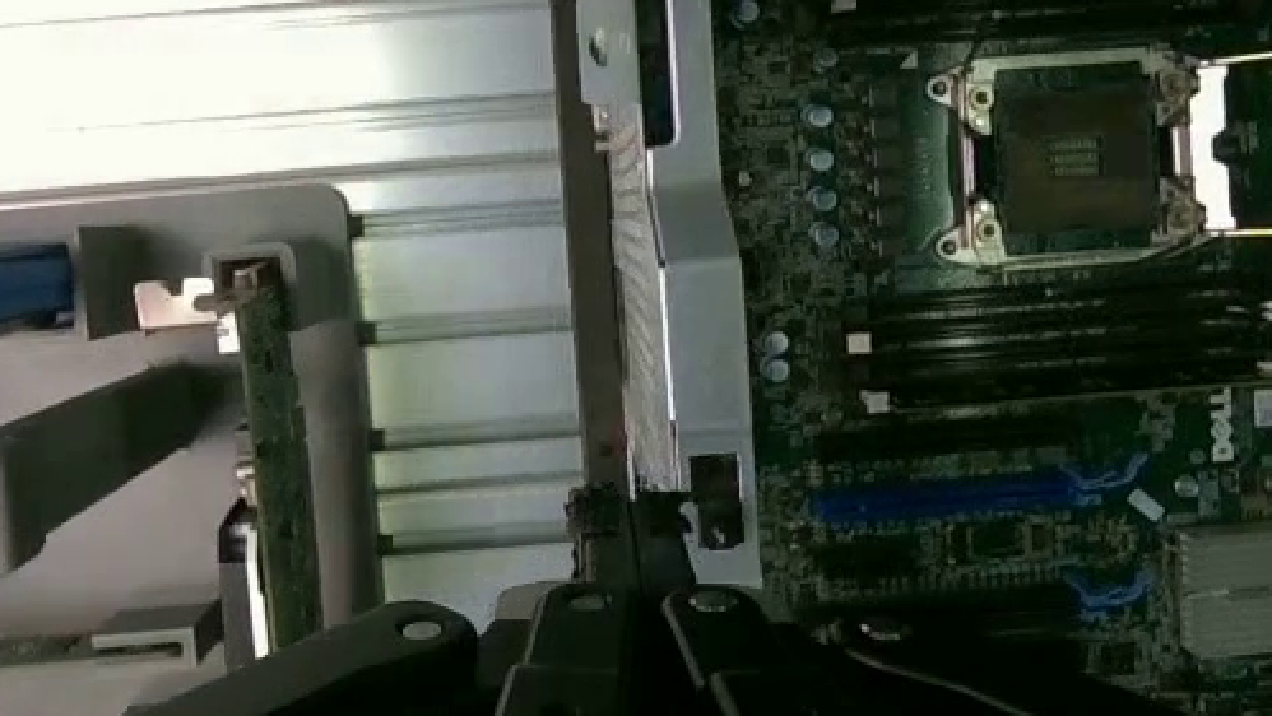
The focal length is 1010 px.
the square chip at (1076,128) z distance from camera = 14in
